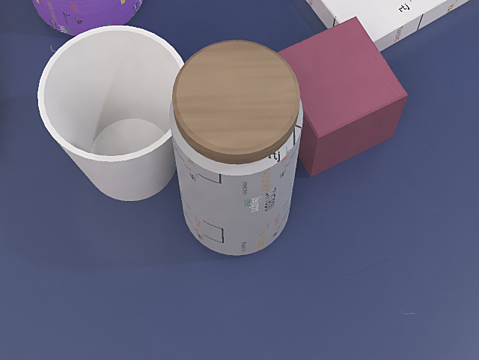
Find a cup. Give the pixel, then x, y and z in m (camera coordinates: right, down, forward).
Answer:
[114, 108], at (-0.075, -0.043, 0.552)

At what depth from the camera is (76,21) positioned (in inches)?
22.39

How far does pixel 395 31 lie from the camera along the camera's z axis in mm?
572

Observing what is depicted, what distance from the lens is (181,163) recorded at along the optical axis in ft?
1.449

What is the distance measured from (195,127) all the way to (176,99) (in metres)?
0.016

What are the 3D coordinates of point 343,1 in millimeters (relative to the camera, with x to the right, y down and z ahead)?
(64, -110, 576)

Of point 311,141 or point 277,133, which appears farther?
point 311,141

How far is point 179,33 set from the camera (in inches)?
23.29

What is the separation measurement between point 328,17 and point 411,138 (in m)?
0.092

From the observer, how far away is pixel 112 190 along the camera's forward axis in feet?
1.725

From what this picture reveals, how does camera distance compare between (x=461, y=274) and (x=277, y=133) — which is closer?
(x=277, y=133)

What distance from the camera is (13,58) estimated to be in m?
0.584

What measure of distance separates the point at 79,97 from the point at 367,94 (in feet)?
0.528

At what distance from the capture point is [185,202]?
495 mm

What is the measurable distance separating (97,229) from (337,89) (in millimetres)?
161

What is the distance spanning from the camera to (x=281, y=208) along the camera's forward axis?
0.489 meters

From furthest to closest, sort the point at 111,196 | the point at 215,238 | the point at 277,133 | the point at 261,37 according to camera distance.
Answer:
the point at 261,37, the point at 111,196, the point at 215,238, the point at 277,133

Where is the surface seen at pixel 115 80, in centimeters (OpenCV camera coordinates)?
(-7.1, -5.7, 53.0)
